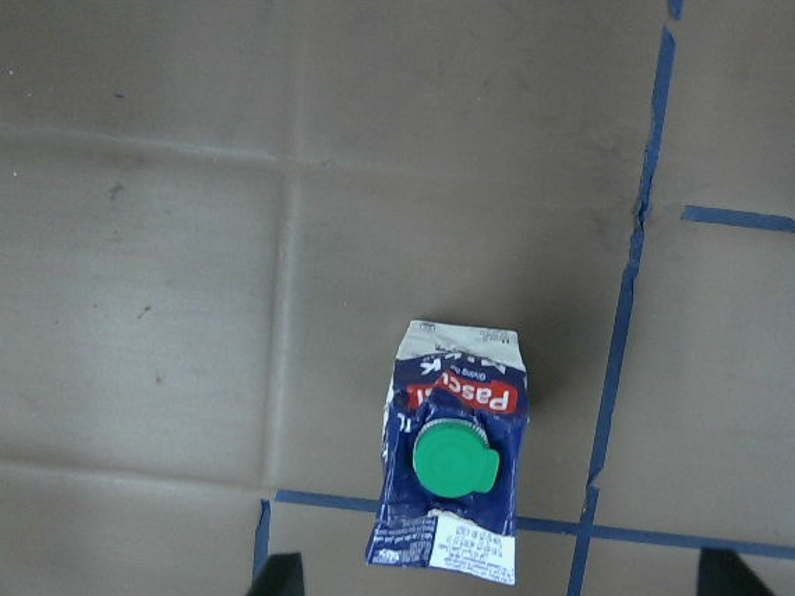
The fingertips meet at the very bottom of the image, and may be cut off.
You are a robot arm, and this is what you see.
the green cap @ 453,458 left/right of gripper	left
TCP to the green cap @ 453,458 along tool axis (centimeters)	10.5
